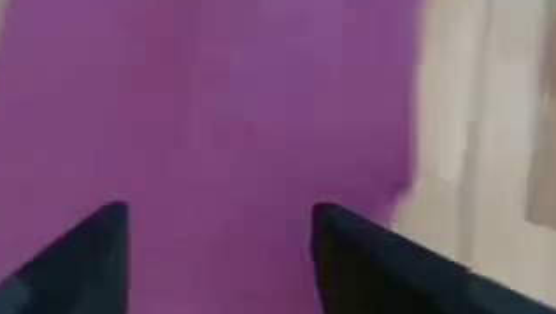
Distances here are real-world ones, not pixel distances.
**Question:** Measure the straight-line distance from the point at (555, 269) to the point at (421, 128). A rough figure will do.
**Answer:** Approximately 11 centimeters.

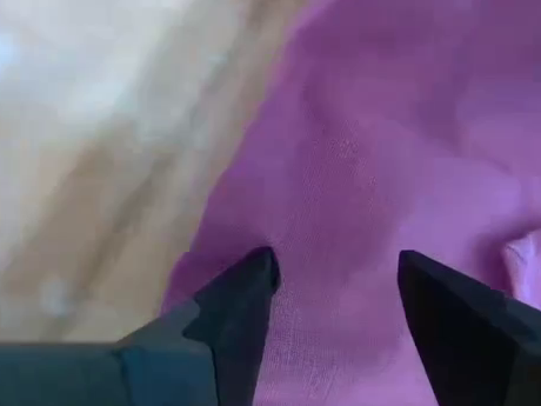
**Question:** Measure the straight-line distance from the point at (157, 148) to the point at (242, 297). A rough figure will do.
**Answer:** Approximately 4 centimeters.

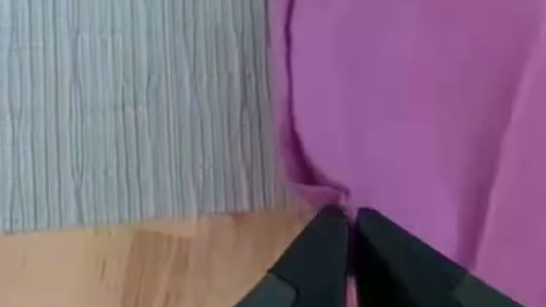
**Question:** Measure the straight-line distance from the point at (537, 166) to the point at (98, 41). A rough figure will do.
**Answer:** Approximately 20 centimeters.

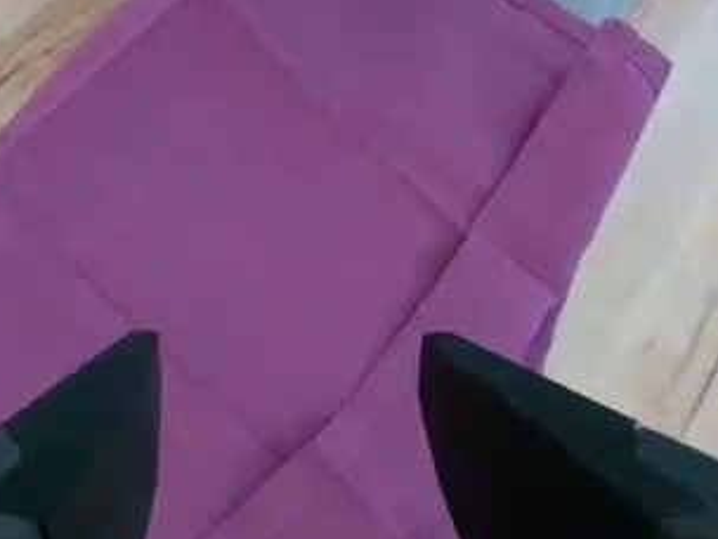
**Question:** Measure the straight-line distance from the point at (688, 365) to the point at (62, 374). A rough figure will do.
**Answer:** Approximately 24 centimeters.

